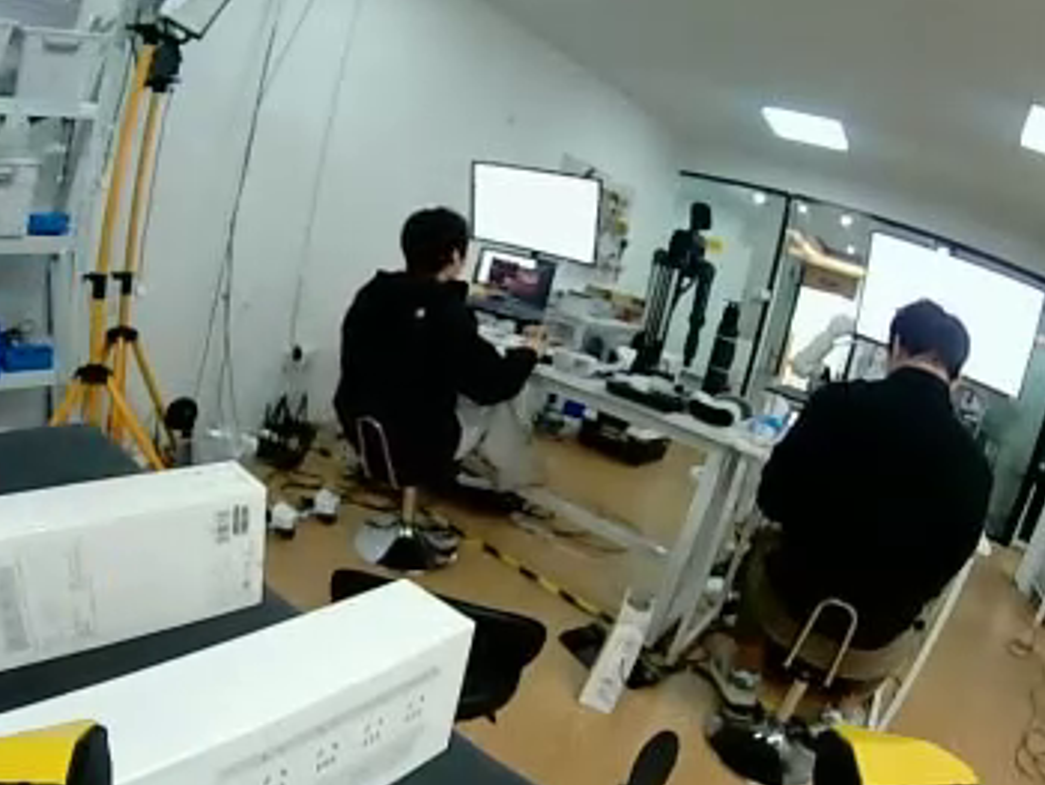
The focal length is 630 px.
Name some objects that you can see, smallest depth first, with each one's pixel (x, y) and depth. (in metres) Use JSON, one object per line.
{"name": "black chair", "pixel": [506, 646], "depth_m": 0.843}
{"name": "white plastic bin", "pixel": [55, 64], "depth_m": 1.270}
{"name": "white desk", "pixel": [732, 461], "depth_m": 1.691}
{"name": "yellow tripod", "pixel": [94, 389], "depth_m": 1.771}
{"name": "computer monitor", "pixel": [556, 216], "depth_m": 2.349}

